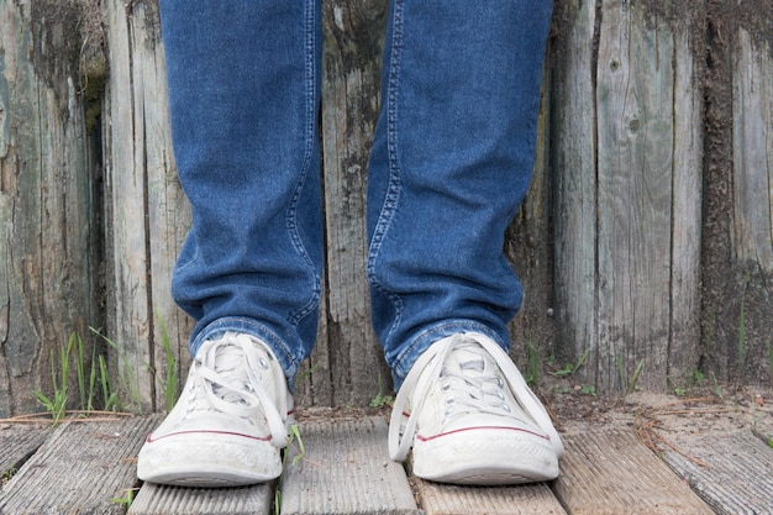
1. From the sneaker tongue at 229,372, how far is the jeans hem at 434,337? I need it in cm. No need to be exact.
16 cm
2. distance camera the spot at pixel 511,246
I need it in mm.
1257 mm
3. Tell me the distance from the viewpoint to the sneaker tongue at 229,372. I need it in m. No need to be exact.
1.05 m
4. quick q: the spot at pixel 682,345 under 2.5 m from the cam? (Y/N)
Y
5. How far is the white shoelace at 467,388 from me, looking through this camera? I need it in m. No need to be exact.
1.04 m
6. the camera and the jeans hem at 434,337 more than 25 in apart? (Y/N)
Y
